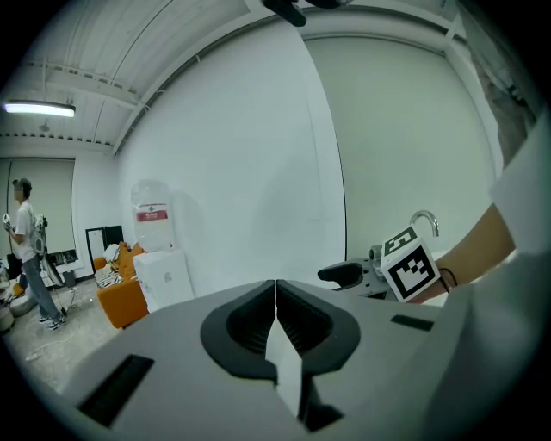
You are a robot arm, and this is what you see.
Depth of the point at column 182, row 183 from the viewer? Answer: 784 millimetres
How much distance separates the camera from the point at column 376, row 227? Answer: 586 millimetres
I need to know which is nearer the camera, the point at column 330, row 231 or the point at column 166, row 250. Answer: the point at column 330, row 231
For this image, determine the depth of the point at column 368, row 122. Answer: 544 millimetres
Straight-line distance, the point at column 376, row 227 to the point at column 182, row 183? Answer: 1237 millimetres
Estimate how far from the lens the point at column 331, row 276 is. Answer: 252 millimetres
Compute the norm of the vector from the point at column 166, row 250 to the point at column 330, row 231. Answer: 1008 millimetres
